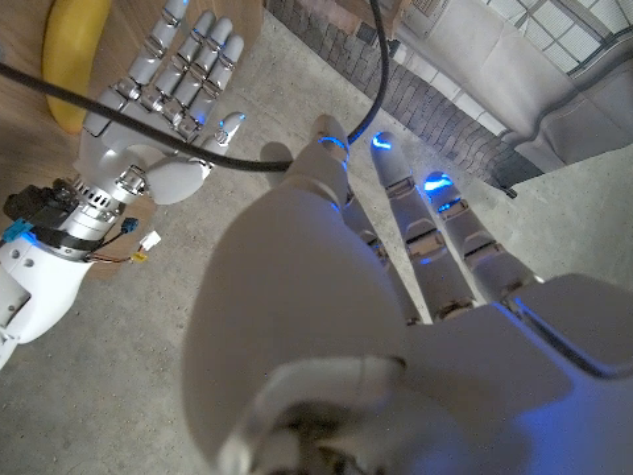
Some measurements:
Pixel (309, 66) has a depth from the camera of 84.9 cm.
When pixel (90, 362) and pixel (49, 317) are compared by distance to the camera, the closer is pixel (49, 317).
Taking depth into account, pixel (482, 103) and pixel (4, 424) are 128.9 cm apart.
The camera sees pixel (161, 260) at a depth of 76.3 cm.
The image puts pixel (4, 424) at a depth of 69.5 cm.
